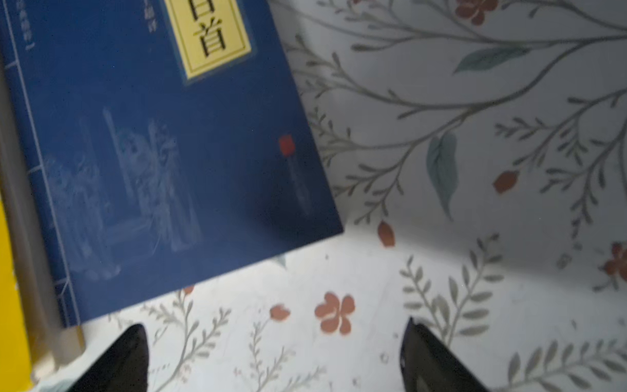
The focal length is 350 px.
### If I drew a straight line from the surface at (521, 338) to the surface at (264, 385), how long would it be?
10.3 centimeters

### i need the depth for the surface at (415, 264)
14.9 centimeters

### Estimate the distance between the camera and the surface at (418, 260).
14.9 centimeters

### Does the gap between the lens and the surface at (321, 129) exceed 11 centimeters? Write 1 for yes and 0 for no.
1

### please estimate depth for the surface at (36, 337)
14.0 centimeters

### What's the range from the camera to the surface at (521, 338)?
14.8 centimeters

